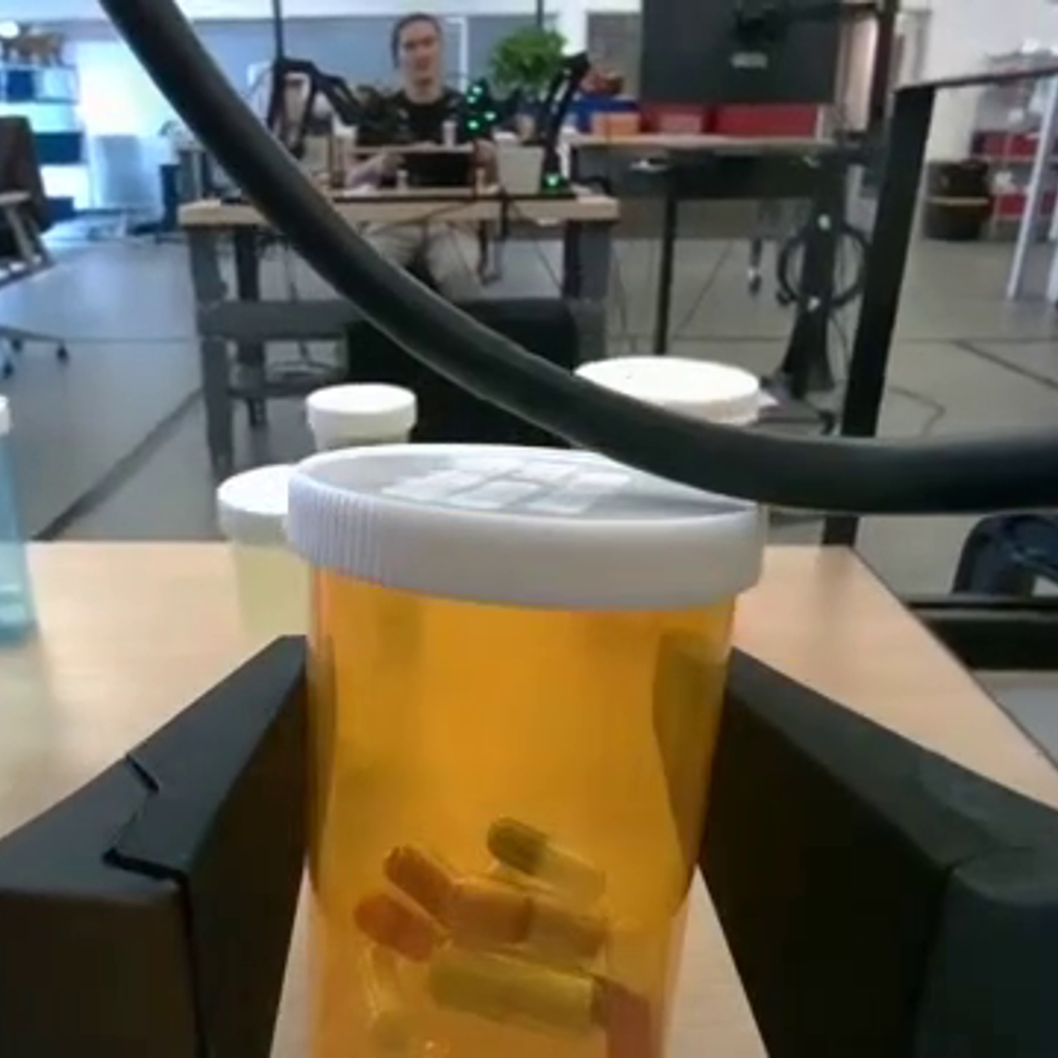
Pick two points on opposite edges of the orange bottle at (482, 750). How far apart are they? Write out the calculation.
Physical size ≈ 3.5 cm
Edge pixels: (312, 750), (712, 750)
Apparent size = 712 − 312 = 400 px
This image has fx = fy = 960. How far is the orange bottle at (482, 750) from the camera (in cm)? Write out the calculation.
Distance from the camera = focal length × physical size ÷ apparent size = 960 × 3.5 ÷ 400 = 8.4 cm
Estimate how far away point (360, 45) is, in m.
3.681
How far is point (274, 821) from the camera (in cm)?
8.2
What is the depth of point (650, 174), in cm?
302.3
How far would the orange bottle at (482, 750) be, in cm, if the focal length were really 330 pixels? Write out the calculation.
Distance from the camera = focal length × physical size ÷ apparent size = 330 × 3.5 ÷ 400 = 2.9 cm
